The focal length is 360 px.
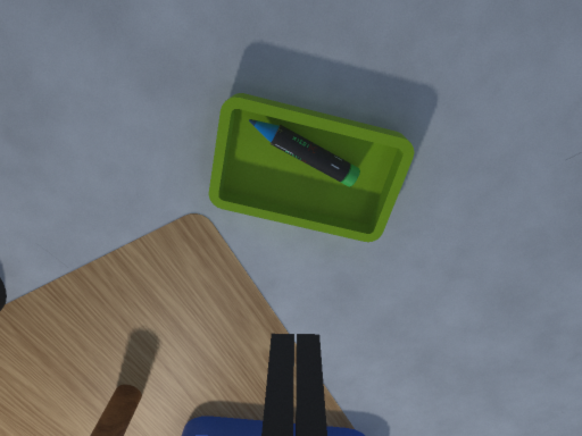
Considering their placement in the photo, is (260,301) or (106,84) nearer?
(106,84)

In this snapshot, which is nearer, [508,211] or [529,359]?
[508,211]

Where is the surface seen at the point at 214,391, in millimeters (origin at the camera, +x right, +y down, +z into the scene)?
(-85, 191, 400)

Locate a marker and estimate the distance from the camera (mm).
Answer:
(308, 152), 256 mm

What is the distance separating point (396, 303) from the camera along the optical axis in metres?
0.335

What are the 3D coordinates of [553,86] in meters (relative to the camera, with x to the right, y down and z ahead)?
(0.178, -0.089, 0.247)

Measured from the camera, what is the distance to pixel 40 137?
28.0 cm

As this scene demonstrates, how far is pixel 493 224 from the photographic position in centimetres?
29.5

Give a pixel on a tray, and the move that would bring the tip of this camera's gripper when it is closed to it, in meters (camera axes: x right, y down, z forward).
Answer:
(298, 184), offset (0.004, -0.073, 0.161)

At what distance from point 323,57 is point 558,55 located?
154 millimetres

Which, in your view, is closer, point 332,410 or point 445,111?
point 445,111

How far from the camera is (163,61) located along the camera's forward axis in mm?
251

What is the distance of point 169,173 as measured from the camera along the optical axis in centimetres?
28.8

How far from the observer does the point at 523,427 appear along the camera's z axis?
40.3 centimetres

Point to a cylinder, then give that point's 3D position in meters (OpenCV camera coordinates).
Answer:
(118, 412), at (-0.177, 0.201, 0.373)

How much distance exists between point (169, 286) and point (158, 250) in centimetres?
4.0

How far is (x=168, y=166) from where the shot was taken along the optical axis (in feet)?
0.937

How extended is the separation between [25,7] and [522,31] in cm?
32.5

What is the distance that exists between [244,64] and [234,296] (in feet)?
0.664

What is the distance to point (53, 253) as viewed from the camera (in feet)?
1.077
